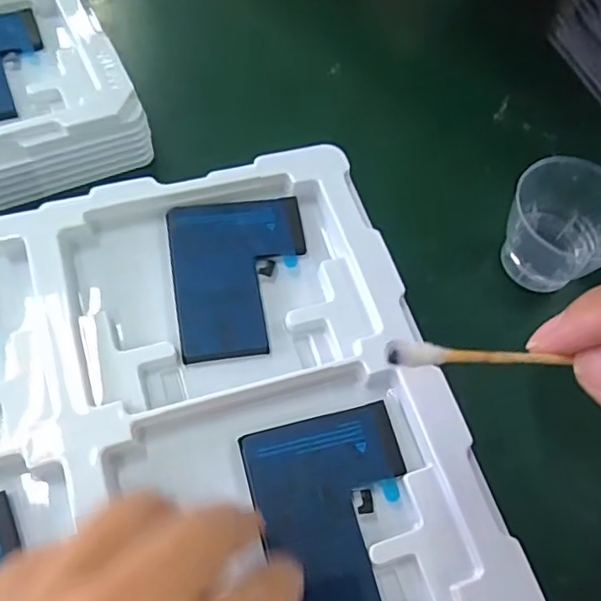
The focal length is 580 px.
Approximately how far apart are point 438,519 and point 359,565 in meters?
0.03

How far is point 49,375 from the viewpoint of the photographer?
0.22 meters

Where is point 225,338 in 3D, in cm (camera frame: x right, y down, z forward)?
(-3.1, 1.6, 24.1)

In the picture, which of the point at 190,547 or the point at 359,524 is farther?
the point at 359,524

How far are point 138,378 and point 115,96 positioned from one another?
0.17 meters

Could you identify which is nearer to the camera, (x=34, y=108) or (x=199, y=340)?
(x=199, y=340)

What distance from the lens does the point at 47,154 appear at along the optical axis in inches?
12.63

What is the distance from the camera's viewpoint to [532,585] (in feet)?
0.63

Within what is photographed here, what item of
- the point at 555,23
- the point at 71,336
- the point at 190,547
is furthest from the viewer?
the point at 555,23

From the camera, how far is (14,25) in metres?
0.35

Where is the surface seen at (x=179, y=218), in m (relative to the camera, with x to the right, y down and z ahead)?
(-0.055, -0.036, 0.271)

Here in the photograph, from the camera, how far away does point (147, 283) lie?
10.05 inches

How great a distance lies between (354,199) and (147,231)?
0.10m

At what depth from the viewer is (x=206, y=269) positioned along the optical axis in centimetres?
25.7

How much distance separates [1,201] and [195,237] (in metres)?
0.13

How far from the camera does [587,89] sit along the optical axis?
419 millimetres

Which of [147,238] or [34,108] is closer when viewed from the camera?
[147,238]

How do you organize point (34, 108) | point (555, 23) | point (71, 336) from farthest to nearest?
point (555, 23)
point (34, 108)
point (71, 336)

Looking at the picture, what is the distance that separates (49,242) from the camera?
0.817 feet

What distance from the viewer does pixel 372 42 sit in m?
0.51

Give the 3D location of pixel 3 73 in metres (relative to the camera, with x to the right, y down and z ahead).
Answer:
(-0.162, -0.122, 0.339)

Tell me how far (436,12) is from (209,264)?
339 millimetres
